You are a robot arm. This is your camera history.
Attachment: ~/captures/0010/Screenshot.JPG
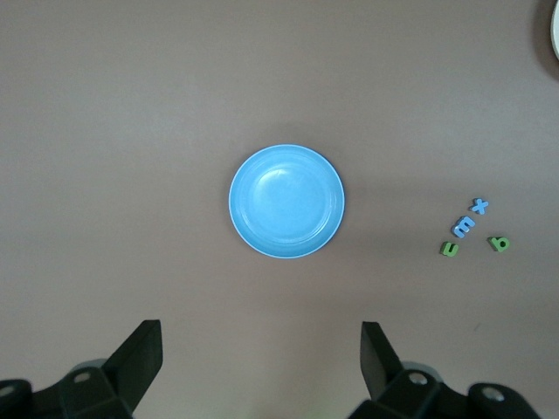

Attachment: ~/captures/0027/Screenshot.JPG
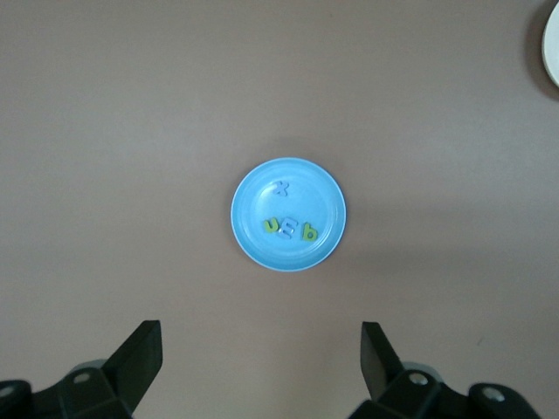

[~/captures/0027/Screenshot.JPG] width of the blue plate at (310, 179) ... 20 cm
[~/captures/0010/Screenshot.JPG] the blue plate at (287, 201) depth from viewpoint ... 61 cm
